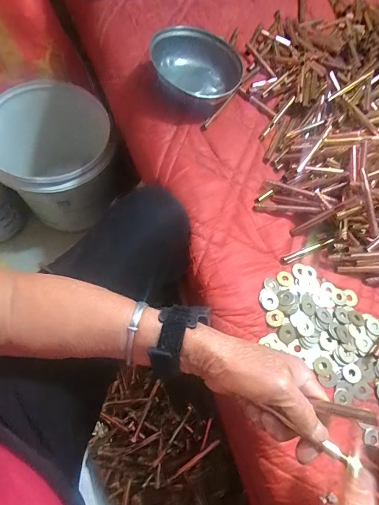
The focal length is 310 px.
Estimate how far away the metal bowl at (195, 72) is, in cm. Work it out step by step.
Edge pixels: (154, 35), (230, 96)
Physical size ≈ 14.7 cm
Size in the image = √((230 − 154)² + (96 − 35)²) = 97 px
Distance = focal length × physical size ÷ size in the image = 310 × 14.7 ÷ 97 = 47.0 cm
